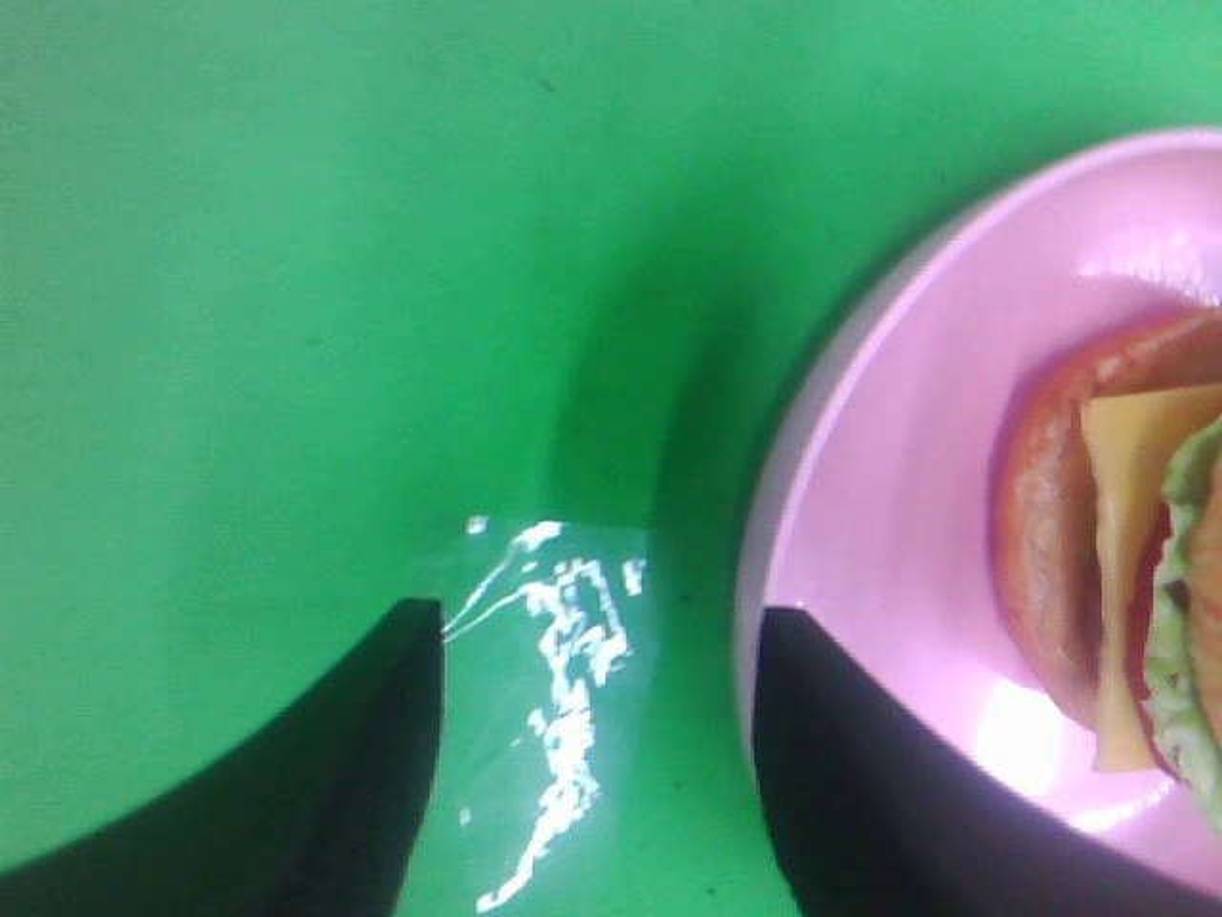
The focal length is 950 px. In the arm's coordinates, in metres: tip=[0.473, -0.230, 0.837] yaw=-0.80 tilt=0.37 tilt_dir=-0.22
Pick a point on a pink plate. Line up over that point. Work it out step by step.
Pink plate: pixel (898, 497)
Going straight down, the gripper lands at: (493, 525)
Gap right in the image ≈ 0.081 m
Gap up in the image ≈ 0.004 m
Image right, in the arm's axes = (cos(yaw), sin(yaw)) = (cos(-0.80), sin(-0.80)) = (0.697, -0.717)
Image up, in the arm's axes = (-sin(yaw), cos(yaw)) = (0.717, 0.697)
Move = gap right × image right + gap up × image up = 0.081 × (0.697, -0.717) + 0.004 × (0.717, 0.697) = (0.059, -0.055) m
Target = tip + move = (0.473, -0.230) + (0.059, -0.055) = (0.532, -0.285) m
Distance to move = √(0.059² + (-0.055)²) = 0.081 m
Lined up before the move (within 0.02 m)? 0.081 ≥ 0.02, so no
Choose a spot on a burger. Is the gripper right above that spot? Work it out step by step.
Burger: pixel (1127, 554)
Going straight down, the gripper lands at: (493, 525)
Gap right in the image ≈ 0.104 m
Gap up in the image ≈ -0.001 m
Image right, in the arm's axes = (cos(yaw), sin(yaw)) = (cos(-0.80), sin(-0.80)) = (0.697, -0.717)
Image up, in the arm's axes = (-sin(yaw), cos(yaw)) = (0.717, 0.697)
Move = gap right × image right + gap up × image up = 0.104 × (0.697, -0.717) + (-0.001) × (0.717, 0.697) = (0.072, -0.075) m
Target = tip + move = (0.473, -0.230) + (0.072, -0.075) = (0.545, -0.305) m
Distance to move = √(0.072² + (-0.075)²) = 0.104 m
Lined up (within 0.02 m)? 0.104 ≥ 0.02, so no
